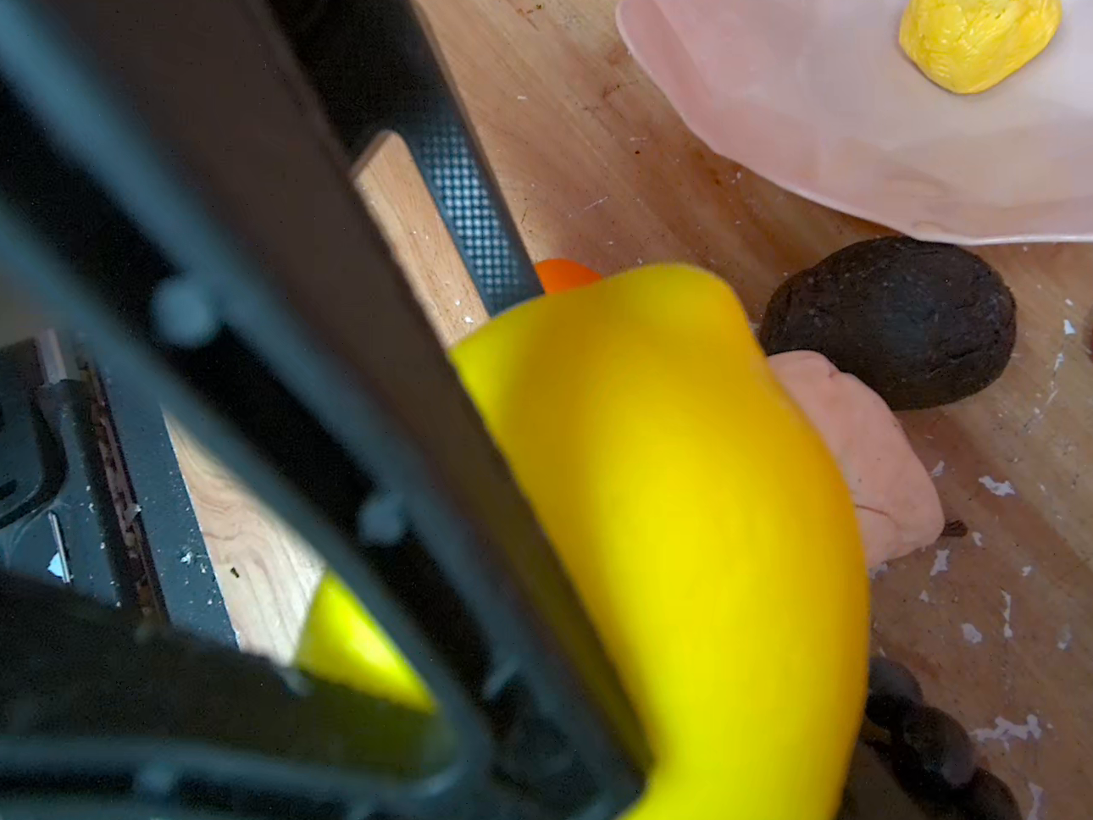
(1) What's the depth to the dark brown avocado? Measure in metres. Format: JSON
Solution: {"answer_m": 0.182}
